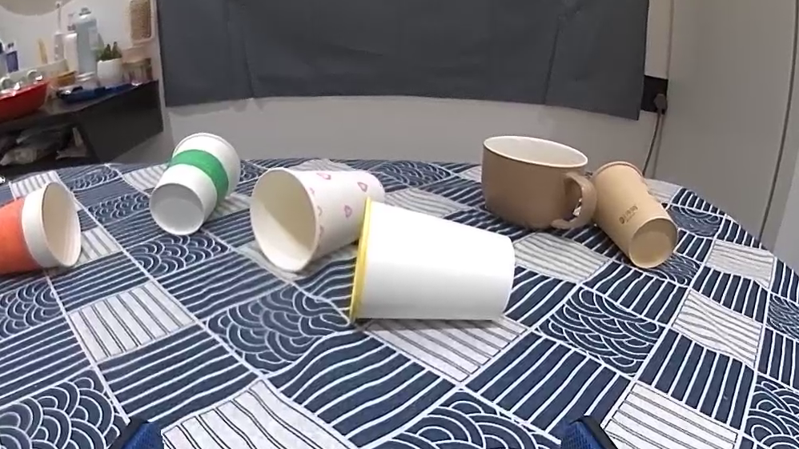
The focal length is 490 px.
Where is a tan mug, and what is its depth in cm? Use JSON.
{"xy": [534, 181], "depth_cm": 39.2}
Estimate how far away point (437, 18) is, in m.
0.95
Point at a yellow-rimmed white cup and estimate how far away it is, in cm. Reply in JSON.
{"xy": [434, 265], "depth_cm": 27.0}
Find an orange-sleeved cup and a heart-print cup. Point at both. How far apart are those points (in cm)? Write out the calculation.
Orange-sleeved cup: at (26, 230), depth ≈ 32.6 cm
Heart-print cup: at (314, 217), depth ≈ 34.9 cm
Difference across the image ≈ 23.1 cm
Depth difference = 34.9 - 32.6 = 2.3 cm
Distance = √(difference across the image² + depth difference²) = √(23.1² + 2.3²) = 23.2 cm
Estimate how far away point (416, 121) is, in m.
1.07
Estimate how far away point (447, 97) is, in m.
1.03
